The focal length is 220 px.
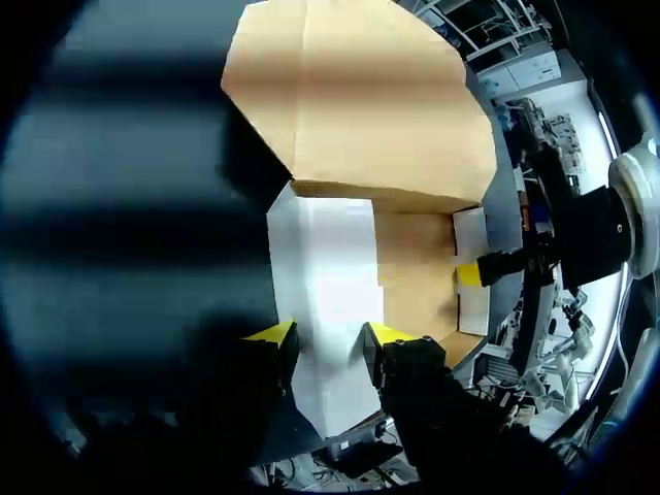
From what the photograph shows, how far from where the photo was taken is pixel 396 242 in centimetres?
16.3

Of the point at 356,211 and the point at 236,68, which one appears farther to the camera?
the point at 356,211

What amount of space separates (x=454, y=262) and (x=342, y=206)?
16.6 centimetres

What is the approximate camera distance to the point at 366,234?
0.349 ft

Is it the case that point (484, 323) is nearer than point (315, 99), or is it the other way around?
point (315, 99)

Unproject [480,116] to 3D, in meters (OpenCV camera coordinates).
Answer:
(0.144, -0.123, 0.148)

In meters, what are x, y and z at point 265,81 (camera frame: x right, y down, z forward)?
(-0.028, -0.067, 0.070)

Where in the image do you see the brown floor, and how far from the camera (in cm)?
[418,268], 17.4 cm

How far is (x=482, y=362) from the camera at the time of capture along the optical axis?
3.859 ft

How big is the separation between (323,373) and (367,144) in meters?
0.113

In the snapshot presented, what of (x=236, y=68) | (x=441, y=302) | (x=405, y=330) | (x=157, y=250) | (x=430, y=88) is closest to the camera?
(x=236, y=68)

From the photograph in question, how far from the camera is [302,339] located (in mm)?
98

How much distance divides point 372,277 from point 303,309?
0.039 m

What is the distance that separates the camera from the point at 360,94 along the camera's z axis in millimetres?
91

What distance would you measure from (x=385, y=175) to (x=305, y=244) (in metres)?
0.053

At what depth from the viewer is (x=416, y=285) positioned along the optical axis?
172 mm

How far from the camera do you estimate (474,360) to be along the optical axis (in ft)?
3.803

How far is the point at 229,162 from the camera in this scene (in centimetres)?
11.1
